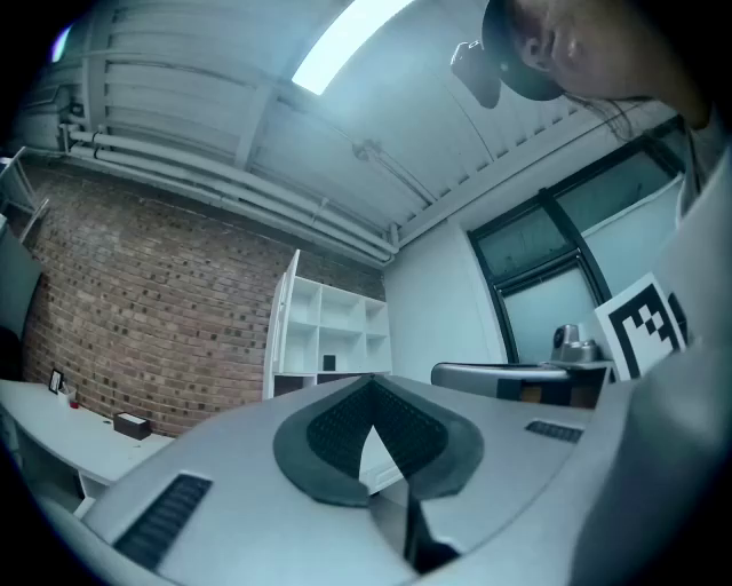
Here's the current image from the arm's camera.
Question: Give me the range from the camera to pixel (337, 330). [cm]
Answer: About 128.5 centimeters.

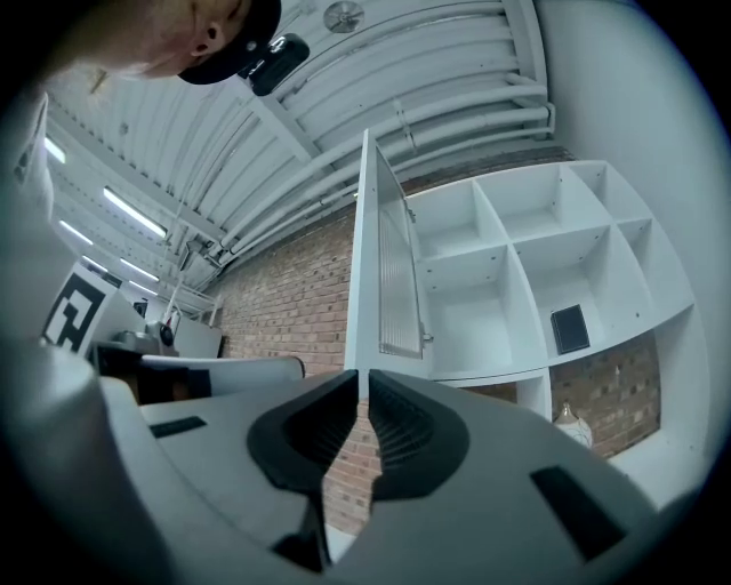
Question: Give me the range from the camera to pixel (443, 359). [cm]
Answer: About 54.9 centimeters.

